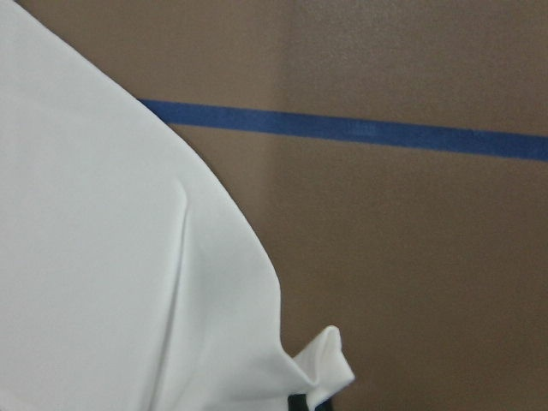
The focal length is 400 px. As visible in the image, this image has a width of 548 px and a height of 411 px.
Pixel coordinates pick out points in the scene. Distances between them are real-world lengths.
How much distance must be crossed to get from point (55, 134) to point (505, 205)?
20.6 centimetres

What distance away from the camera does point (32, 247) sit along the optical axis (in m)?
0.191

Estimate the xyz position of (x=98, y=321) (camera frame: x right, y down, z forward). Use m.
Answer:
(-0.082, 0.055, 0.184)

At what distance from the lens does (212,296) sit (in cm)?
17.8

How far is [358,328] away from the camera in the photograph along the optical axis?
0.169 m

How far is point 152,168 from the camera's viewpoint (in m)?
0.184

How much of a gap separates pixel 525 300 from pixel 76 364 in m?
0.199

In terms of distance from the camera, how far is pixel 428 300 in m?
0.165

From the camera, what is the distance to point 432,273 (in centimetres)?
16.6

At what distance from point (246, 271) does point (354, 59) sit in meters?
0.105

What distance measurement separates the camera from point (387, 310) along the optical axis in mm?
167

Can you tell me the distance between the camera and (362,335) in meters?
0.168

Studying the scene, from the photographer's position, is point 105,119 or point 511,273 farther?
point 105,119

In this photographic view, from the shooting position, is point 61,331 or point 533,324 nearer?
point 533,324

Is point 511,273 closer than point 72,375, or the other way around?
point 511,273

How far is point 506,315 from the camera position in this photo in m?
0.161

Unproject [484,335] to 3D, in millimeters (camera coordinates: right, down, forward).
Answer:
(86, 54, 162)

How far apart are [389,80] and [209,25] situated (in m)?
0.086

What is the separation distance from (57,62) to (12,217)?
0.079 metres

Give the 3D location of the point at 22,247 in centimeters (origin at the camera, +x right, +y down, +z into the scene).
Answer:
(-12.2, 2.1, 19.1)

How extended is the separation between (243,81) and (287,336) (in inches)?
4.54
